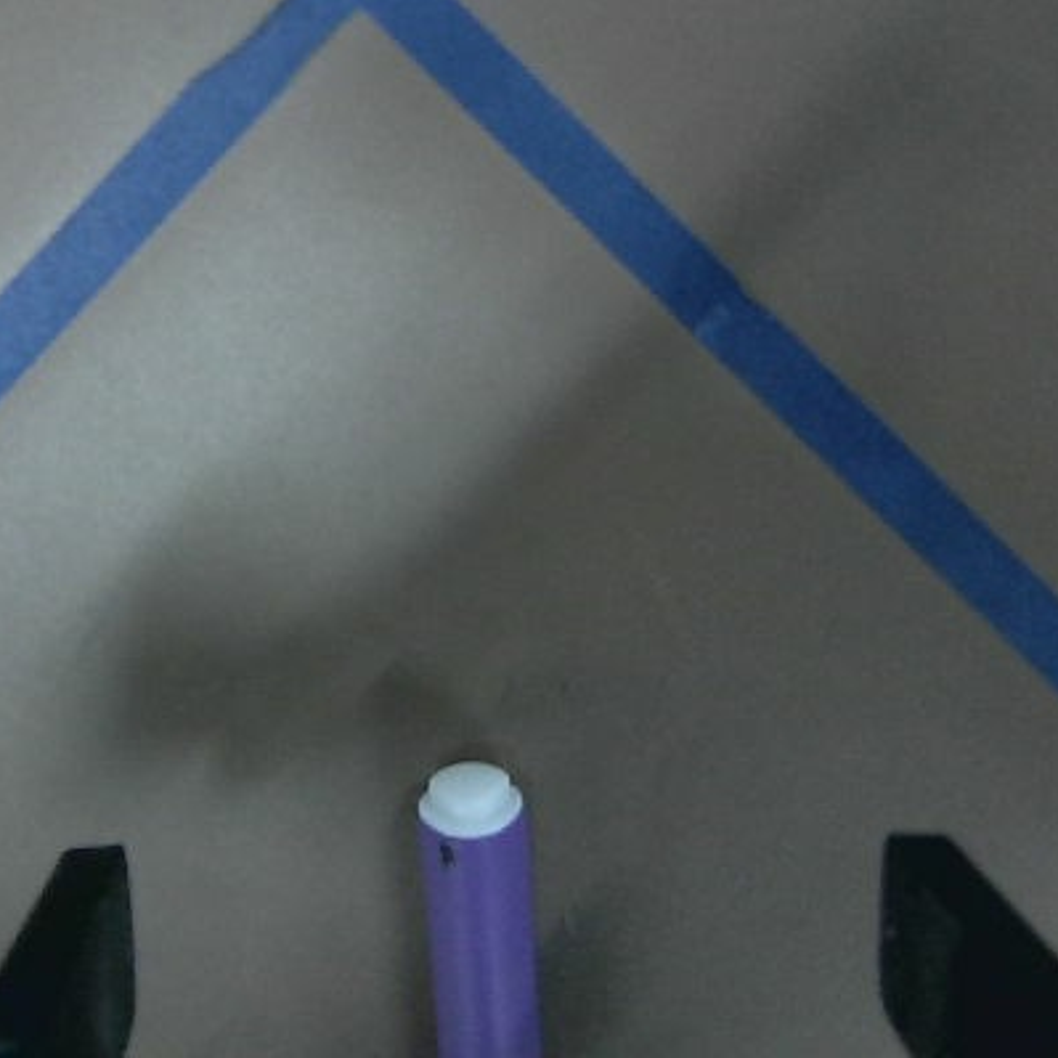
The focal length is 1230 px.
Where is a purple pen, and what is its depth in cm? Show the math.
Pixel: (478, 910)
Edges: (428, 913), (534, 907)
Size in the image = sqrt((534 - 428)**2 + (913 - 907)**2) = 106 px
Physical size ~ 1.5 cm
Distance from the camera = focal length * physical size / size in the image = 1230 * 1.5 / 106 = 17.4 cm
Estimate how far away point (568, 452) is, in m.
0.179
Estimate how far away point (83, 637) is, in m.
0.183
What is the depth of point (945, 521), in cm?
18.1
